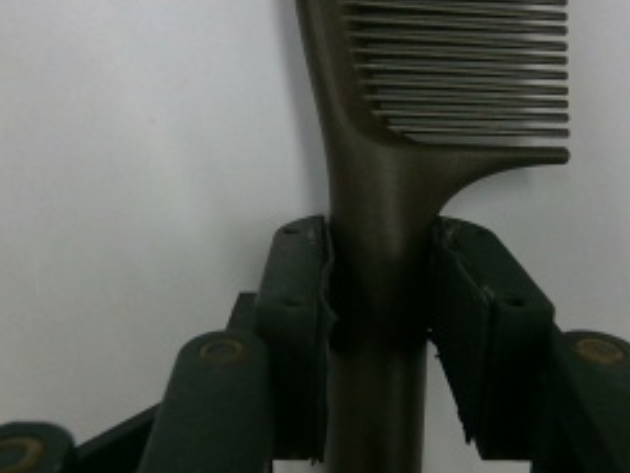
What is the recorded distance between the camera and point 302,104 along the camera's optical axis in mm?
105

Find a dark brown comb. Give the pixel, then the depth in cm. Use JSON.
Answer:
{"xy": [394, 116], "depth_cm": 8.4}

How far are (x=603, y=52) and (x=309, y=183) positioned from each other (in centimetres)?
6.4

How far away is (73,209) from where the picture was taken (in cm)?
10.4

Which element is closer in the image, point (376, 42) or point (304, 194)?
point (376, 42)

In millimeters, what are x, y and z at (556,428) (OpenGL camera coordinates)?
(28, -22, -64)

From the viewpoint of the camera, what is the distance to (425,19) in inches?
3.23

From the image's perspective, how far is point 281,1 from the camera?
0.10 meters

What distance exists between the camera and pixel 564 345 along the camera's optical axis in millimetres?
67

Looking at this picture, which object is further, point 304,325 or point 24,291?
point 24,291

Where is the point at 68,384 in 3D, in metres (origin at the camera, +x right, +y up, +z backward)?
(-0.048, -0.029, -0.110)

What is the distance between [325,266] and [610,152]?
72 millimetres

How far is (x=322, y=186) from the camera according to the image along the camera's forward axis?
0.11 metres

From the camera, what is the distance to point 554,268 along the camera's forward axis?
0.12 metres

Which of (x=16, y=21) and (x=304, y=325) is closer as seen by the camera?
(x=304, y=325)

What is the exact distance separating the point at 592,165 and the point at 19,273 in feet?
0.38

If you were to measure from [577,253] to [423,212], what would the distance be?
0.166ft

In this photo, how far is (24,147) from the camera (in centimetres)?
10.2
